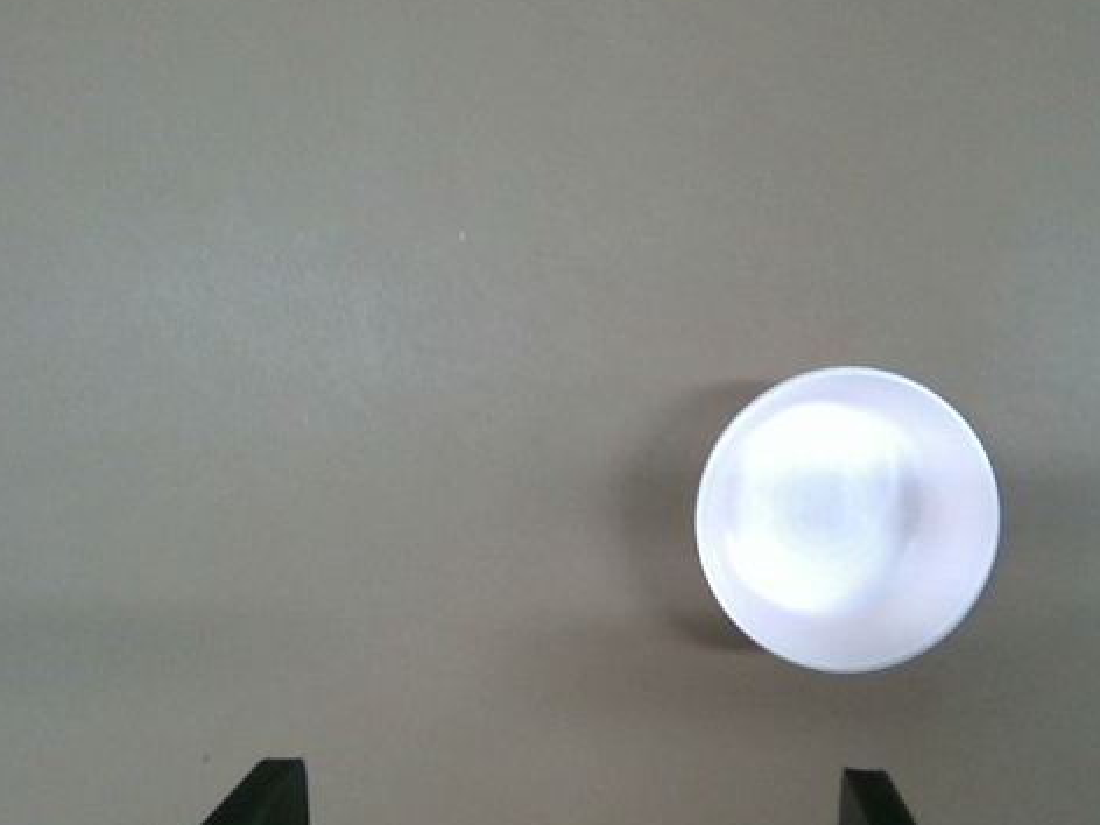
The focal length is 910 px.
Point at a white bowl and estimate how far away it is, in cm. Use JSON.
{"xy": [849, 490], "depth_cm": 39.5}
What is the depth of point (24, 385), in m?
0.384
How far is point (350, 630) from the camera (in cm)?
39.5
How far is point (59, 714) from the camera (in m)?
0.395
